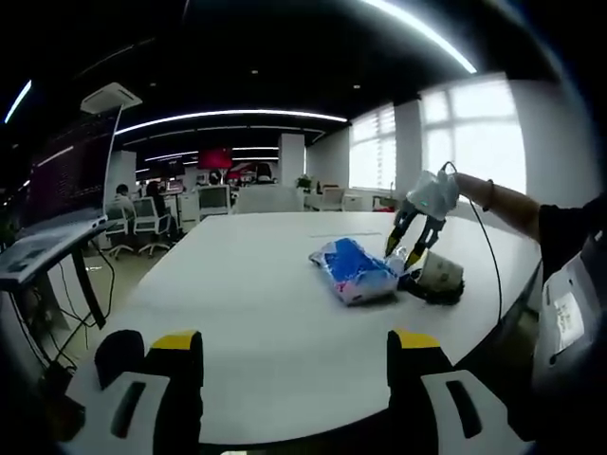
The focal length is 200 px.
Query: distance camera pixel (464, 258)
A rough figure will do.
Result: 0.46 m
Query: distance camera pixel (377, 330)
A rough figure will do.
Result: 0.23 m
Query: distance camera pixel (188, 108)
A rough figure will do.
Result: 3.00 m
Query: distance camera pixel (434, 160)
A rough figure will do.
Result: 2.32 m
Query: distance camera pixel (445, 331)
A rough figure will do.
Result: 0.20 m
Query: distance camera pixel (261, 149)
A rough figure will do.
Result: 5.68 m
